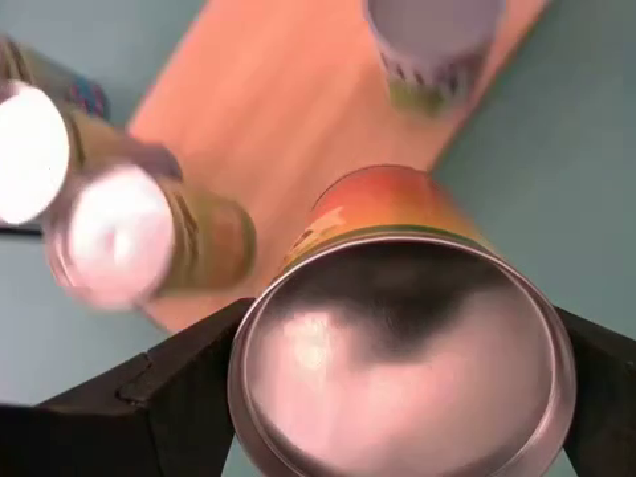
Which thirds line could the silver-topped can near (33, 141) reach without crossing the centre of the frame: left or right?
left

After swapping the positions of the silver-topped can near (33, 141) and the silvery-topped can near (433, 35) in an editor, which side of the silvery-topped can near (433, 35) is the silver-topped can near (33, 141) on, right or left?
right

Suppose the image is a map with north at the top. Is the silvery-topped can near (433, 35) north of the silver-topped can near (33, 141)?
yes

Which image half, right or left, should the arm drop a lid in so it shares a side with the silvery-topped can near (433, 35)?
right

